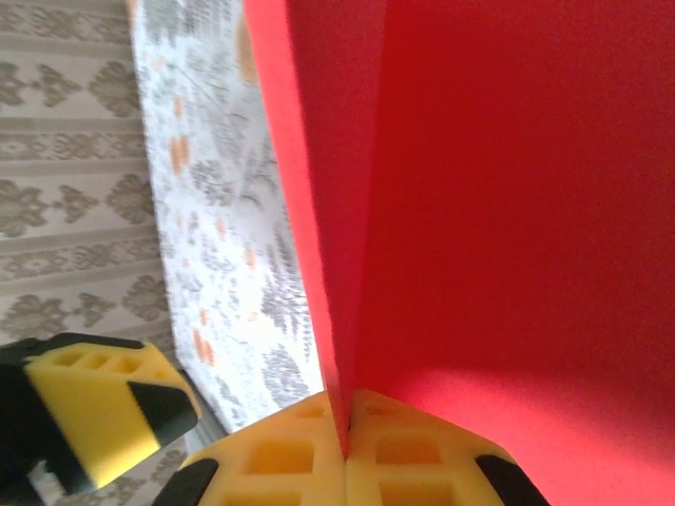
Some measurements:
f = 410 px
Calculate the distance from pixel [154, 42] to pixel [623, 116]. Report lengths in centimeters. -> 45.6 cm
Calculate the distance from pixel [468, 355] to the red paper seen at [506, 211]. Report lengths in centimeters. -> 4.0 cm
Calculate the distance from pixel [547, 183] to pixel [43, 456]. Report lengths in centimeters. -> 19.5 cm
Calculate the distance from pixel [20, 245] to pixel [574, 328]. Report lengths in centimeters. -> 60.0 cm
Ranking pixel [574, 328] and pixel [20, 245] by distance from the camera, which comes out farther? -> pixel [20, 245]
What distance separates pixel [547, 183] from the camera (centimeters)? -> 8.9 cm
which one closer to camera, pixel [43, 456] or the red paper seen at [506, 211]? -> the red paper seen at [506, 211]
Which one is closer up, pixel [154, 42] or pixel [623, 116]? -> pixel [623, 116]
